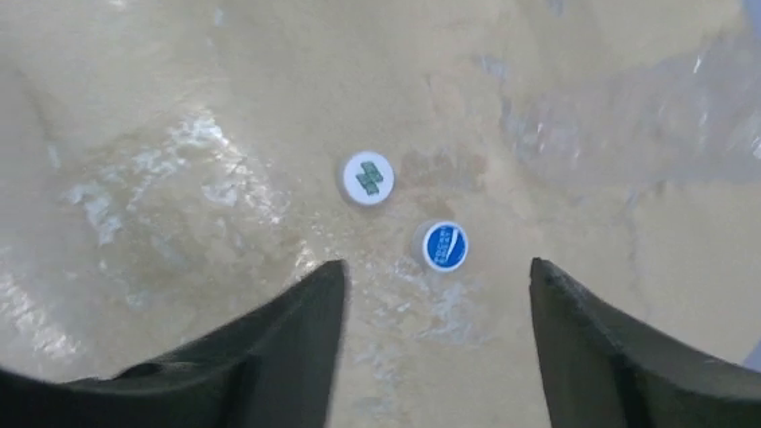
Input: Scanning upward from the bottom edge of the image, which of the white cap at pixel (369, 176) or the blue cap at pixel (444, 246) do you hit last?
Output: the white cap
Input: If this picture were rotated 90 degrees counterclockwise, which of the white cap at pixel (369, 176) or the blue cap at pixel (444, 246) would be further left?
Output: the white cap
